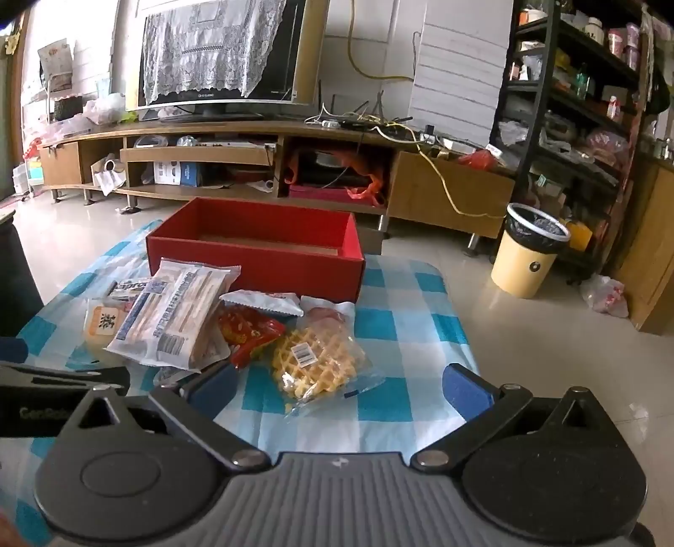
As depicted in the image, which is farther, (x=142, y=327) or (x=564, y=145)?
(x=564, y=145)

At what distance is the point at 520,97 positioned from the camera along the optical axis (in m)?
1.001

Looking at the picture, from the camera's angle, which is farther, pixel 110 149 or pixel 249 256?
pixel 110 149

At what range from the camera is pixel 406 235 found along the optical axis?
1.222 m

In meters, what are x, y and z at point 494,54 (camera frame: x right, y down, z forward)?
(0.646, -1.005, 0.913)

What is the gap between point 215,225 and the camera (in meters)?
0.506

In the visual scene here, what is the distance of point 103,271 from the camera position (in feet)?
1.216

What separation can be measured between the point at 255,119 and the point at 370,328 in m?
1.059

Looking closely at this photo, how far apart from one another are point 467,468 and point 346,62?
1415 mm

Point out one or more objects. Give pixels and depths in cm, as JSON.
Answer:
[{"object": "wrapped waffle", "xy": [314, 360], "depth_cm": 28.5}, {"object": "large white packet", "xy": [175, 316], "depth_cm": 26.3}, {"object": "red packet", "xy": [249, 330], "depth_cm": 30.3}, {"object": "empty red box", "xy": [257, 263], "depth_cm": 36.5}, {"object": "yellow bin", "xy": [531, 253], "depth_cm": 87.1}]

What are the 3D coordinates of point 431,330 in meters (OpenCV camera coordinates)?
(0.116, 0.048, 0.387)

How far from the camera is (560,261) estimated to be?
48.06 inches

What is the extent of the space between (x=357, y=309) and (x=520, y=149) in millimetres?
988

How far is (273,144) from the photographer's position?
0.943m

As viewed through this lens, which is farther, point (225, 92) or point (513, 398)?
point (225, 92)

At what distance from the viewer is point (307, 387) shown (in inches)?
10.53

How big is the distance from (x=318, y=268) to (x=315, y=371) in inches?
5.44

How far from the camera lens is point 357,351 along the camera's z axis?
1.003 feet
